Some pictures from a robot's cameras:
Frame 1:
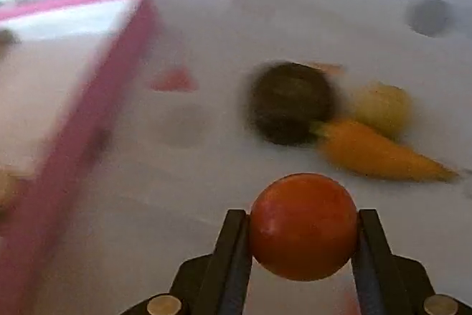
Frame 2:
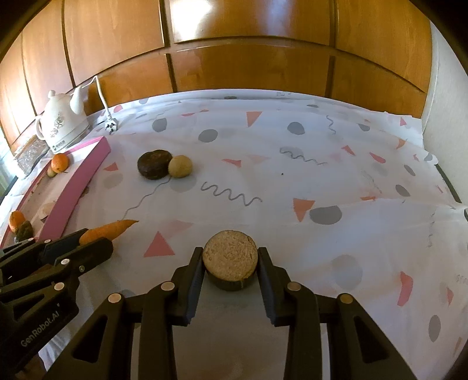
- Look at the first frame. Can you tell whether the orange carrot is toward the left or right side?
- Right.
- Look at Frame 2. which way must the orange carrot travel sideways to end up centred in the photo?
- Right.
